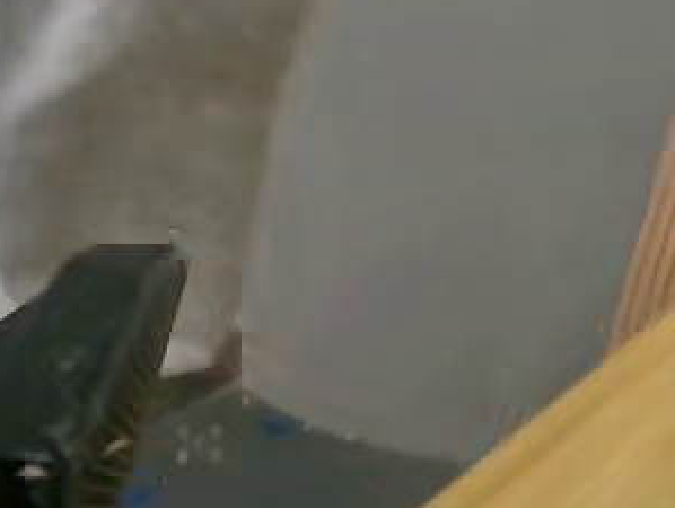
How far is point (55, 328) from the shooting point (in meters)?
0.073

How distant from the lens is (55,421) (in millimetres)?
64

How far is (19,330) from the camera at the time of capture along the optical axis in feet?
0.242

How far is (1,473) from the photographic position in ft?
0.197
